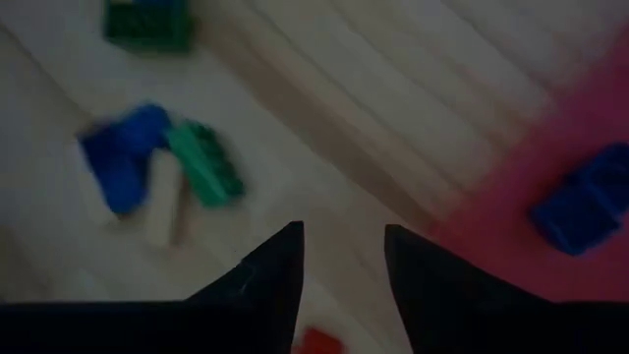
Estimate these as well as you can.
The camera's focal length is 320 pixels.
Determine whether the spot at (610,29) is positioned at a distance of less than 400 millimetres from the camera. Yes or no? Yes
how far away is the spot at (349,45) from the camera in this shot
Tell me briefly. I'd estimate 239 millimetres.
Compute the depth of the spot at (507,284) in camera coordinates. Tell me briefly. Around 64 millimetres.
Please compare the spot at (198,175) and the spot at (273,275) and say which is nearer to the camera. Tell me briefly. It's the spot at (273,275).
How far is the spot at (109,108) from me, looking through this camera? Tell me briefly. Somewhere near 270 millimetres.
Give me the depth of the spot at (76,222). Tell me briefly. That's 271 millimetres.
